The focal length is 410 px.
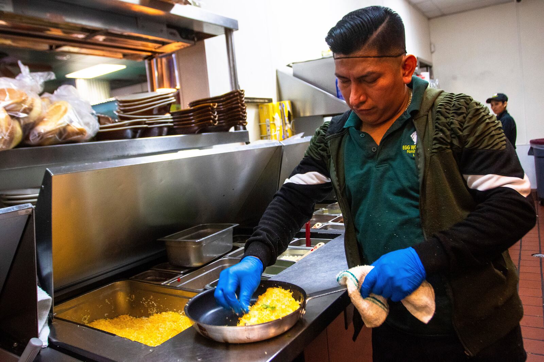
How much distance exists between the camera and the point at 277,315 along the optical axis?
1.11m

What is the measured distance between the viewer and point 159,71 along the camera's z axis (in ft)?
9.44

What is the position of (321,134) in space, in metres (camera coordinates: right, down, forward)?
(0.17, -0.16, 1.38)

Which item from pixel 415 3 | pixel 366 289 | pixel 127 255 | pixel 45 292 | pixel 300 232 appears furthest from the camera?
pixel 415 3

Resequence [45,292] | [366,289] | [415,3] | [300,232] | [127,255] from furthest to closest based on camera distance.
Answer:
[415,3]
[300,232]
[127,255]
[45,292]
[366,289]

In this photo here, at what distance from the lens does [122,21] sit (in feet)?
6.06

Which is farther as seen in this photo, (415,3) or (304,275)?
(415,3)

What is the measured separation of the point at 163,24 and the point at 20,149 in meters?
1.06

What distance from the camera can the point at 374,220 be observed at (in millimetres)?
1201

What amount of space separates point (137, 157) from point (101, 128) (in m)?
0.22

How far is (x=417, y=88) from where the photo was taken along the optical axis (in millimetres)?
1206

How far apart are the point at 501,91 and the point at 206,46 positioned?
7.43m

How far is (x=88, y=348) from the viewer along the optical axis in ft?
3.80

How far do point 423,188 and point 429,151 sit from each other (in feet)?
0.34

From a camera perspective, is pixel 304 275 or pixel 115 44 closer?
pixel 304 275

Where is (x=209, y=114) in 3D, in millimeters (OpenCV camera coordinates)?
(-303, -322, 1988)

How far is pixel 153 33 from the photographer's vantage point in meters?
2.00

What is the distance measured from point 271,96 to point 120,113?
82.1 inches

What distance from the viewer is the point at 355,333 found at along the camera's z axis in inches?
53.5

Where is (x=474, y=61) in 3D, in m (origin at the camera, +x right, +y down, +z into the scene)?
(4.16, -2.47, 8.42)

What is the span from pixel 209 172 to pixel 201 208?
0.25 m

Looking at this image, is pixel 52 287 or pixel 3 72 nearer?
pixel 52 287

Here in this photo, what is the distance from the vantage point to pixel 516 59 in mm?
7988
